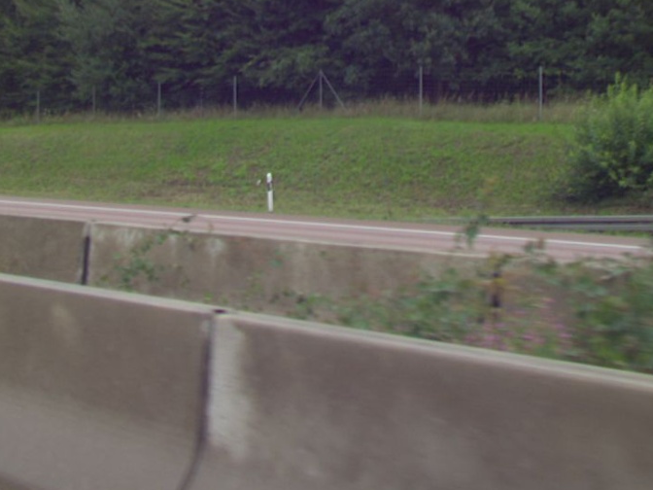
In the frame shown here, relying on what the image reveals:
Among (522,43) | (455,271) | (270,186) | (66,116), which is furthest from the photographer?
(66,116)

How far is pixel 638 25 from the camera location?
33.9 meters

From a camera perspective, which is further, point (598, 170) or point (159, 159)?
point (159, 159)

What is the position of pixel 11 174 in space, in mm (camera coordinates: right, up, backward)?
(-14463, 3113, -43712)

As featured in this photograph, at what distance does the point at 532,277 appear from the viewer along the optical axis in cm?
1181

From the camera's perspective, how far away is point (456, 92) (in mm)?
40973

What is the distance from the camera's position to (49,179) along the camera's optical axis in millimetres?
41583

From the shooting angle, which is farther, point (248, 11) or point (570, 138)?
point (248, 11)

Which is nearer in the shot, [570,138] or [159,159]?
[570,138]

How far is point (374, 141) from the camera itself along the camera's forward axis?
112 ft

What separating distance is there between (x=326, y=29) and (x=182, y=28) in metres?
9.57

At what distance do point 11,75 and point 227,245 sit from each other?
4539 centimetres

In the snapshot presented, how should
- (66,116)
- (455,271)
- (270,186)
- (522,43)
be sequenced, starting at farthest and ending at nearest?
1. (66,116)
2. (522,43)
3. (270,186)
4. (455,271)

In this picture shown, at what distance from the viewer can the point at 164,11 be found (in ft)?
150

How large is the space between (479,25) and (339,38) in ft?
21.8

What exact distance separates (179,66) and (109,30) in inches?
154

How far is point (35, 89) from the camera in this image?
56.4 meters

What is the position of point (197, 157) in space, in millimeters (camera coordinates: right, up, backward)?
(-5176, 3394, -38298)

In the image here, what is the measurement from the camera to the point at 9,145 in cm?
4756

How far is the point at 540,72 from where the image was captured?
36442mm

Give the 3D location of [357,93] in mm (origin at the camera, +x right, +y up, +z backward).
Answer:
(1304, 6369, -41729)

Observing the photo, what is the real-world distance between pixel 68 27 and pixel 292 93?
12584 millimetres

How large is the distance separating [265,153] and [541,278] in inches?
993
